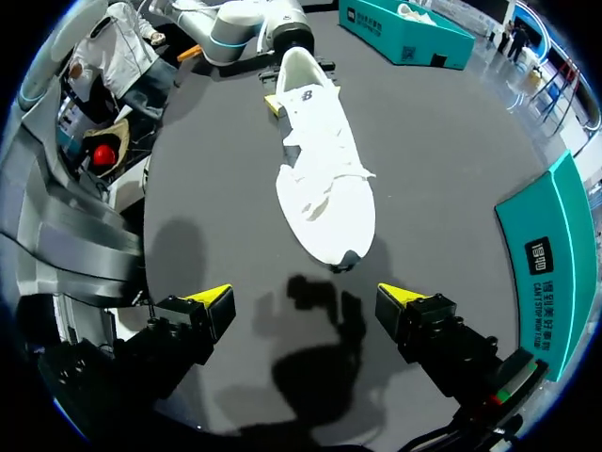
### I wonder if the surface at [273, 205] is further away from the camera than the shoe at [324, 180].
Yes

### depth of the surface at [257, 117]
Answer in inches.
12.9 in

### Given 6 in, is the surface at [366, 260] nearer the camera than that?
No

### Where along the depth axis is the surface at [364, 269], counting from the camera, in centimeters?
23.1 cm

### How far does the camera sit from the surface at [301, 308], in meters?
0.226 m

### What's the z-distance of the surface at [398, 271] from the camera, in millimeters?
225 mm

